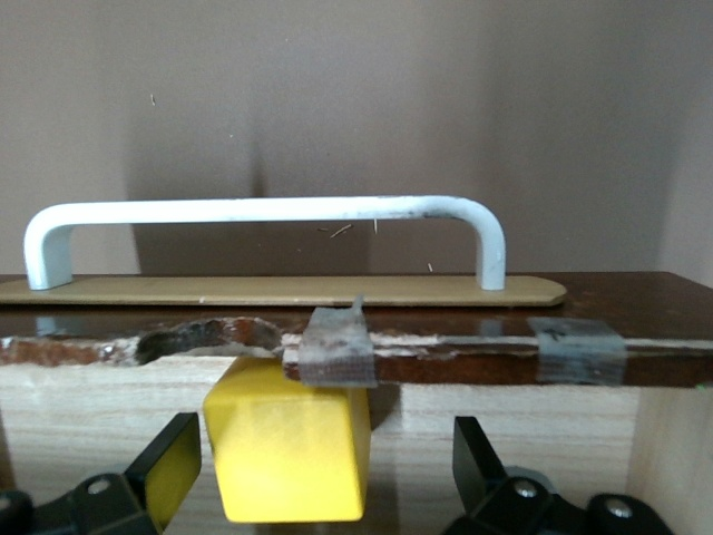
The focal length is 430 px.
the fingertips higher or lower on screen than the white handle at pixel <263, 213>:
lower
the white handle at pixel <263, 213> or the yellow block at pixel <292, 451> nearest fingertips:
yellow block
